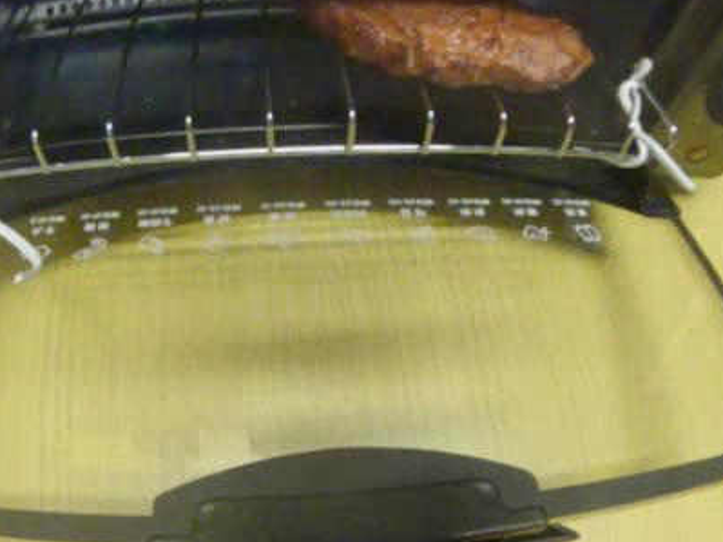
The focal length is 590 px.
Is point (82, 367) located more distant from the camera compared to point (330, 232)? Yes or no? No
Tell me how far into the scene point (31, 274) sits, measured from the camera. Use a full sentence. Along the camera's viewing axis, point (31, 274) is 19.7 centimetres out.
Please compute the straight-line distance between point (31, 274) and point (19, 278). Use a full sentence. The distance from point (31, 274) to point (19, 278) is 0.6 centimetres.
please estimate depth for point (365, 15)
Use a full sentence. Looking through the camera, point (365, 15) is about 17.0 centimetres away.
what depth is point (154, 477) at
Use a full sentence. From the look of it, point (154, 477) is 16.5 centimetres from the camera.
